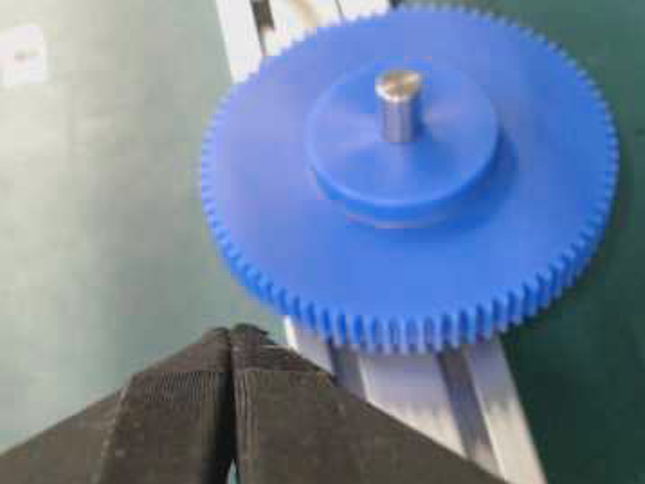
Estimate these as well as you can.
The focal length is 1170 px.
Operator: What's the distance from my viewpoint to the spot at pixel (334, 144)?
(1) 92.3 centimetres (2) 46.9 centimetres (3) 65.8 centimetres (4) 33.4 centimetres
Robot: (4) 33.4 centimetres
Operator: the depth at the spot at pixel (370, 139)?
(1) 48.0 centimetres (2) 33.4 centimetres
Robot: (2) 33.4 centimetres
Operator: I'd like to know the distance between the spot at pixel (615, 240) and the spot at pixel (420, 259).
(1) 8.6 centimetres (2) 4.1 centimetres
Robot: (1) 8.6 centimetres
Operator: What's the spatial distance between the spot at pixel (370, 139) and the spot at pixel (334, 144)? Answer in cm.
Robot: 1.0 centimetres
